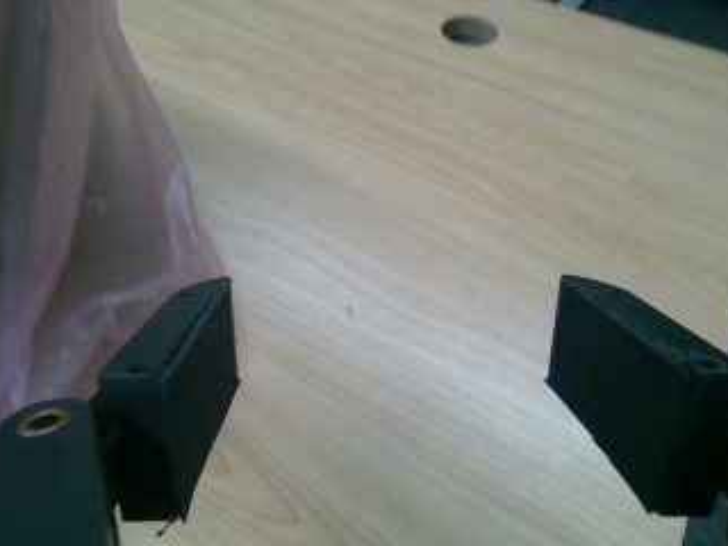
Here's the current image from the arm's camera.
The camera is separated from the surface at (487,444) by 23.3 cm.
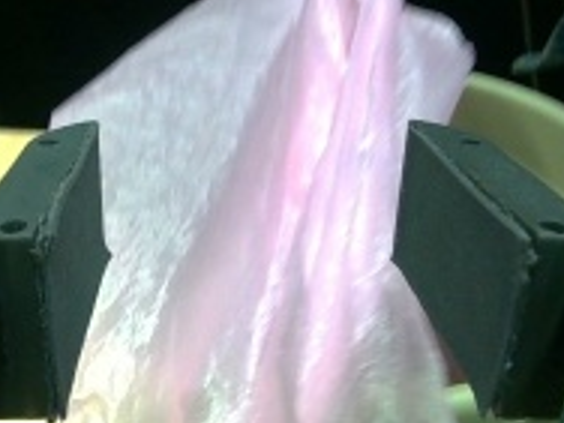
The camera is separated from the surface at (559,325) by 8.3 cm.
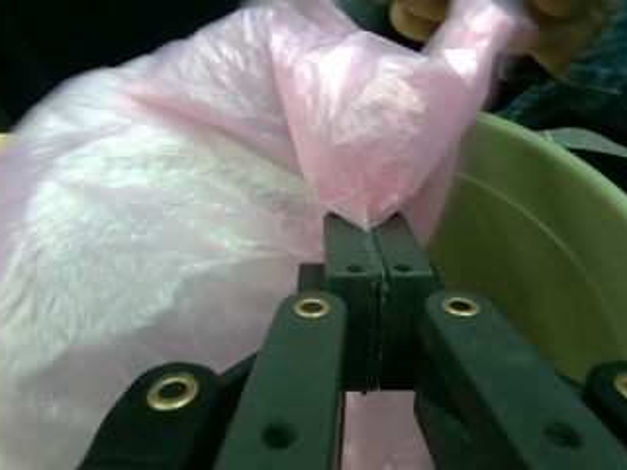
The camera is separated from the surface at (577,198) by 16.0 cm.
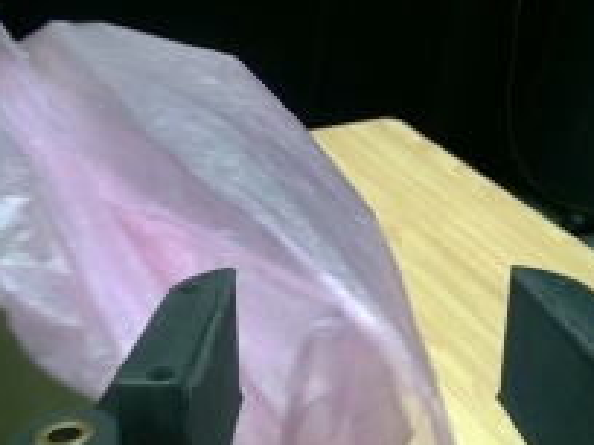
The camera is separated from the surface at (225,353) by 8.8 cm.
